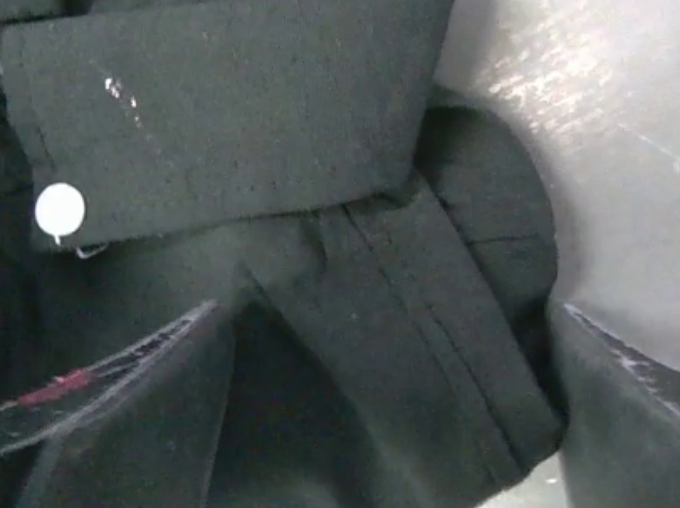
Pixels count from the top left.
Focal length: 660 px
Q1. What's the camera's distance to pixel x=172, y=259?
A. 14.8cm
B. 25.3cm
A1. A

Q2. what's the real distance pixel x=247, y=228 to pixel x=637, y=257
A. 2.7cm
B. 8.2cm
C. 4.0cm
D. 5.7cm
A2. B

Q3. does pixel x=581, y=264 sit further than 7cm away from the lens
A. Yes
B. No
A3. A

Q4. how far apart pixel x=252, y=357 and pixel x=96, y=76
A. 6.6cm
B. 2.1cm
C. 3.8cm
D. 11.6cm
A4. A

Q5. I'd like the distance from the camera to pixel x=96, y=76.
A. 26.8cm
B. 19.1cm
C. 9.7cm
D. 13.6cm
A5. D

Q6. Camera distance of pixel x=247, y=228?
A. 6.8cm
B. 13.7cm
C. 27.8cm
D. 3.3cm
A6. B

